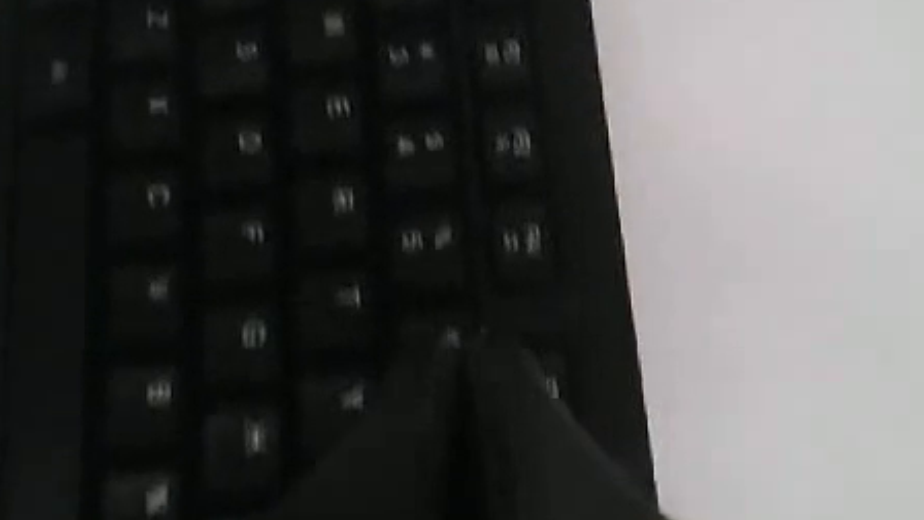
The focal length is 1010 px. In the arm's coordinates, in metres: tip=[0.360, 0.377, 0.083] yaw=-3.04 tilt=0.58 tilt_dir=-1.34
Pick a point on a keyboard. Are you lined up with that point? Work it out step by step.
Keyboard: at (244, 135)
Going straight down, the gripper lands at: (480, 436)
Error right in the image ≈ -0.049 m
Error up in the image ≈ 0.060 m
Image right, in the arm's axes = (cos(yaw), sin(yaw)) = (cos(-3.04), sin(-3.04)) = (-0.995, -0.101)
Image up, in the arm's axes = (-sin(yaw), cos(yaw)) = (0.101, -0.995)
Move = error right × image right + error up × image up = -0.049 × (-0.995, -0.101) + 0.060 × (0.101, -0.995) = (0.055, -0.055) m
Goal = tip + move = (0.360, 0.377) + (0.055, -0.055) = (0.415, 0.322) m
Length of the move = √(0.055² + (-0.055)²) = 0.078 m
Lined up (within 0.02 m)? 0.078 ≥ 0.02, so no
